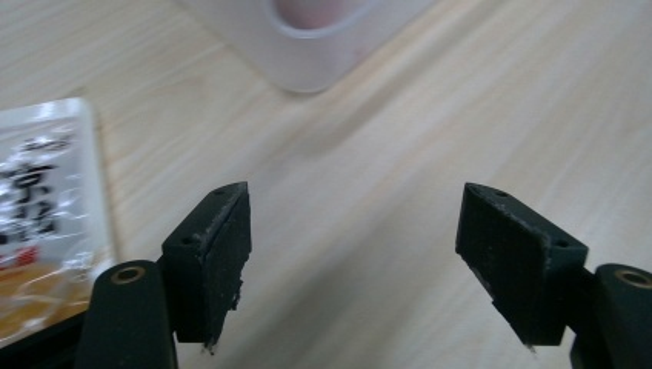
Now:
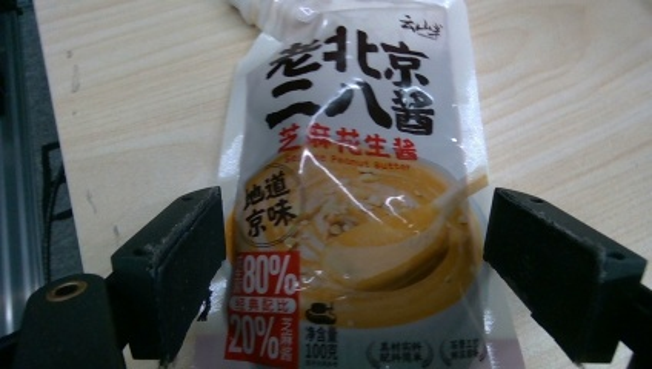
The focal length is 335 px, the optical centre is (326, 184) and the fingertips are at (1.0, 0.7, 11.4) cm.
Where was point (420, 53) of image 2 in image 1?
[44, 166]
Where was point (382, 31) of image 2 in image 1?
[5, 161]
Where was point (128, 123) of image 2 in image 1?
out of view
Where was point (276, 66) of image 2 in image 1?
out of view
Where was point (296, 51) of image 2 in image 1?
out of view
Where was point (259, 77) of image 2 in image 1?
out of view
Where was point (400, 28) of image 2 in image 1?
[25, 152]
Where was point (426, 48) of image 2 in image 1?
[53, 159]
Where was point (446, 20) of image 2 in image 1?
[78, 127]
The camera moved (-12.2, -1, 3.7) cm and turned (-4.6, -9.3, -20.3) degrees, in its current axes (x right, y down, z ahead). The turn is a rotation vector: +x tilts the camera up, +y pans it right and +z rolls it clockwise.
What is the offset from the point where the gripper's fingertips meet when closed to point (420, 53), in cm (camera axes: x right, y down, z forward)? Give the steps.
Same point in image 1: (44, 166)
Lens distortion: small
With the camera's turn undone = (44, 166) rotated by (4.6, 9.3, 20.3) degrees = (147, 63)
Parallax in x = 147 - 420 = -273 px
Pixels from centre = 147 - 326 = -179 px
Depth = (focal length * move right - pixels from centre * move ahead) / parallax = (335 * (-12.2) - (-179) * 3.7) / (-273) = (-4087 - (-662.3)) / (-273) = -3424.7 / (-273) = 12.5 cm
Right of the camera = (x - centre x) * depth / focal length = (420 - 326) * 12.5 / 335 = 3.5 cm
Down from the camera = (y - centre y) * depth / focal length = (53 - 184) * 12.5 / 335 = -4.9 cm
Offset = (right, down, depth) - fingertips = (3.5, -4.9, 12.5) - (1.0, 0.7, 11.4) = (2.5, -5.6, 1.1) cm
If I closed now, would that point be between the fingertips? no
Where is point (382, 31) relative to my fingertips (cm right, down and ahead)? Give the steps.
Same point in image 1: (5, 161)
Lens distortion: small
With the camera's turn undone = (5, 161) rotated by (4.6, 9.3, 20.3) degrees = (118, 49)
Parallax in x = 118 - 382 = -264 px
Pixels from centre = 118 - 326 = -208 px
Depth = (focal length * move right - pixels from centre * move ahead) / parallax = (335 * (-12.2) - (-208) * 3.7) / (-264) = (-4087 - (-769.6)) / (-264) = -3317.4 / (-264) = 12.6 cm
Right of the camera = (x - centre x) * depth / focal length = (382 - 326) * 12.6 / 335 = 2.1 cm
Down from the camera = (y - centre y) * depth / focal length = (31 - 184) * 12.6 / 335 = -5.8 cm
Offset = (right, down, depth) - fingertips = (2.1, -5.8, 12.6) - (1.0, 0.7, 11.4) = (1.1, -6.5, 1.2) cm
If I closed now, would that point be between the fingertips? no
